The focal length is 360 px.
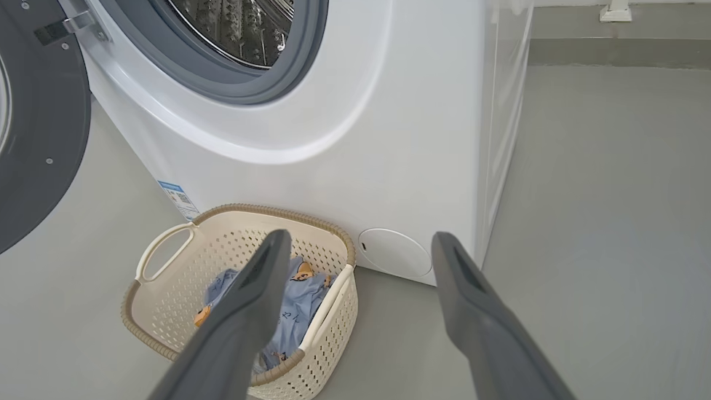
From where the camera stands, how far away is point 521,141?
735 millimetres

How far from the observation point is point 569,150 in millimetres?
692

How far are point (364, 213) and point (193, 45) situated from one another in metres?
0.317

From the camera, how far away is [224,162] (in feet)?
1.677

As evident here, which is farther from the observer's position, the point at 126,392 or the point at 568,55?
the point at 568,55

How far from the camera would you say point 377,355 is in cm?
48.0

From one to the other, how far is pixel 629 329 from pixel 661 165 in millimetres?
346

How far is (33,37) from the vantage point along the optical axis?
1.273ft

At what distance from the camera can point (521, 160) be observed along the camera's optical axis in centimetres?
69.6

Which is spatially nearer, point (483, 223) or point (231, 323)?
point (231, 323)

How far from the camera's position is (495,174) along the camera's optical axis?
44.5 cm

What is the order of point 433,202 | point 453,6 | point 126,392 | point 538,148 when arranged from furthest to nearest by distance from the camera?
point 538,148 → point 126,392 → point 433,202 → point 453,6

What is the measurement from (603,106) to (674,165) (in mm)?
212

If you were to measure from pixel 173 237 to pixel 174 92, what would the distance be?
38.6 centimetres

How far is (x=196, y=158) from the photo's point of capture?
1.768 ft

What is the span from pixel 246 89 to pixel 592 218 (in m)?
0.543

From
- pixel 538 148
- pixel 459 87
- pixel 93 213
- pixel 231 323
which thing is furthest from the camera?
pixel 93 213

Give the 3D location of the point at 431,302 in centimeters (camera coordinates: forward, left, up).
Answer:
(51.9, -10.8, -14.4)

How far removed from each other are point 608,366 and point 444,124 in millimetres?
347

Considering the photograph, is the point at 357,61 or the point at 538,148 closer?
the point at 357,61

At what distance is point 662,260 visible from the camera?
49.5 centimetres

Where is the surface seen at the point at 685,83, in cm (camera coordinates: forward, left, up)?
(77.6, -73.2, 25.8)

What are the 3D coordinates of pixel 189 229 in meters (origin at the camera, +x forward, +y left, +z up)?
(0.537, 0.247, -0.045)
